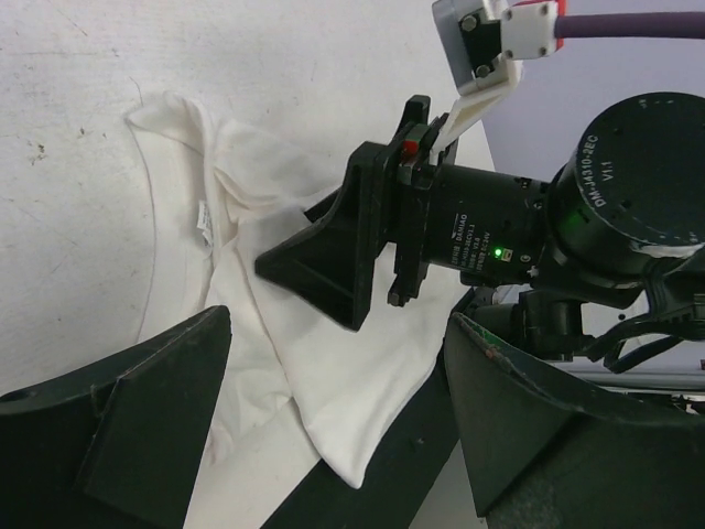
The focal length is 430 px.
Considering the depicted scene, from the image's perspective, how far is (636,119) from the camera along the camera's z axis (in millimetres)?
149

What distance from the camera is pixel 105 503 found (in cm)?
7.7

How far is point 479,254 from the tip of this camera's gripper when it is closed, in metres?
0.10

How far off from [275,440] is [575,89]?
661 millimetres

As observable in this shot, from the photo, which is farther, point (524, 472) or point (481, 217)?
point (481, 217)

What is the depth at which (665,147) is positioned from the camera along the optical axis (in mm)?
144

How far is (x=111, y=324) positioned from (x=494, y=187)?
0.705 ft

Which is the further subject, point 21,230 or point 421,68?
point 421,68

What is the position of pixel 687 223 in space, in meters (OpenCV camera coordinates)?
(0.110, -0.015, 0.139)

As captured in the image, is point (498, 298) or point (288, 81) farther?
point (498, 298)

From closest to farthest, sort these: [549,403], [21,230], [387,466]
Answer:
[549,403]
[21,230]
[387,466]

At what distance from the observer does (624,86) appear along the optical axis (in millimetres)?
621

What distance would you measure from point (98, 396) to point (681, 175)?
0.18 m

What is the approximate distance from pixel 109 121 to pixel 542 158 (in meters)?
0.67

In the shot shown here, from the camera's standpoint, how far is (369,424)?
0.39 meters

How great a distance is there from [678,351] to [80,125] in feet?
2.87

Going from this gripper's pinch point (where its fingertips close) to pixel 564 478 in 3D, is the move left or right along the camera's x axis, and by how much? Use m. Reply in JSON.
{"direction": "right", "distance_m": 0.037}

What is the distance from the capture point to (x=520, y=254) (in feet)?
0.70

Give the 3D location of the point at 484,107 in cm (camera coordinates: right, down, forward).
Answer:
(6.0, -7.3, 19.4)

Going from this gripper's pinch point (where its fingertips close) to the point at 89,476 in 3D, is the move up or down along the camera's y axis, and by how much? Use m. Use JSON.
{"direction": "down", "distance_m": 0.018}

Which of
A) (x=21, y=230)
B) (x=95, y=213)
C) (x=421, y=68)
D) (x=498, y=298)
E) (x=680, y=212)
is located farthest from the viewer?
(x=498, y=298)

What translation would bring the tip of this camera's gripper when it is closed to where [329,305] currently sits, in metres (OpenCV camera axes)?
(-0.007, 0.004, 0.100)

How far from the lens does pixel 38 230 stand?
0.21 metres

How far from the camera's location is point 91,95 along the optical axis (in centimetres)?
24.2

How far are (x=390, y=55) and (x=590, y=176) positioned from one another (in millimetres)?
413

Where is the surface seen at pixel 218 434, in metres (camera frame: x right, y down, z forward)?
(-0.084, 0.106, 0.276)

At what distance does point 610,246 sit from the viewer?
0.16 meters
